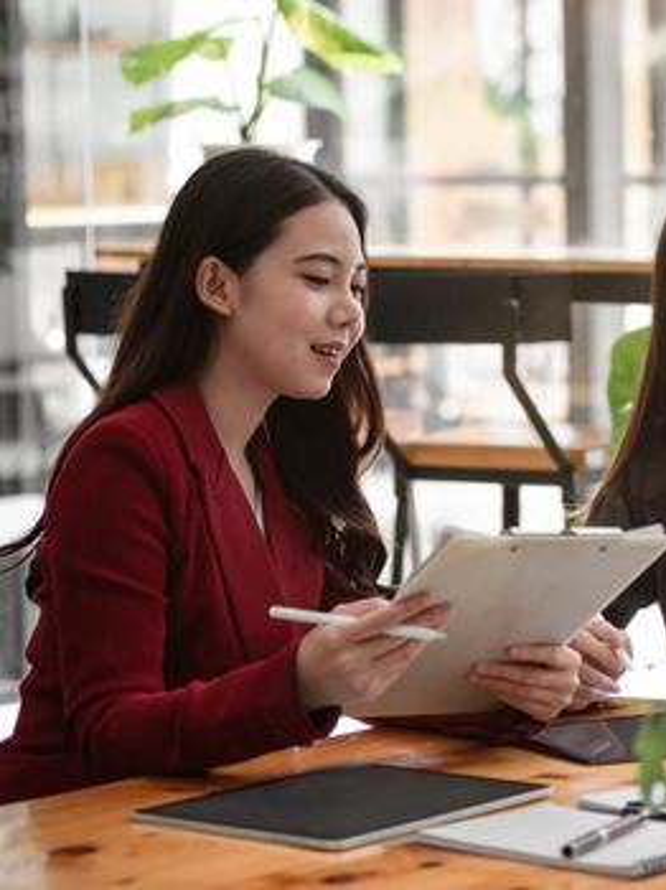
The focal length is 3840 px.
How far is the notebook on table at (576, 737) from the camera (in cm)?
318.5
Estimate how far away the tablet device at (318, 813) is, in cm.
291.2
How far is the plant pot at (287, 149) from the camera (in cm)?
650.7
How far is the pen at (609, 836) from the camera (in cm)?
277.3
